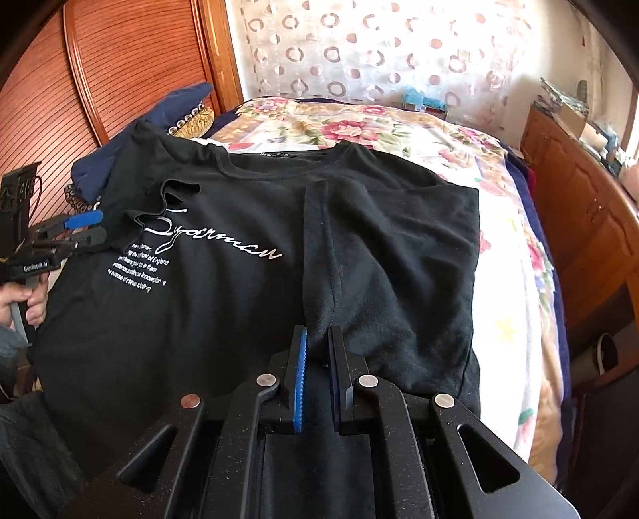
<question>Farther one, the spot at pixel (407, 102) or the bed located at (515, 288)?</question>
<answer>spot at pixel (407, 102)</answer>
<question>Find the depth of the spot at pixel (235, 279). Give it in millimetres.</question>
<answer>188</answer>
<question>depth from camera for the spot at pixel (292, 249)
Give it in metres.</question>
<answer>0.199</answer>
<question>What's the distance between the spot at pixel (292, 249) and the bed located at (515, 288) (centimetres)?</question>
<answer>19.6</answer>
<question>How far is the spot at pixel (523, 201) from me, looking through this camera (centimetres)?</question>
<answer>63.8</answer>
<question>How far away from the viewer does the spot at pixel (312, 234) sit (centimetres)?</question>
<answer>20.1</answer>
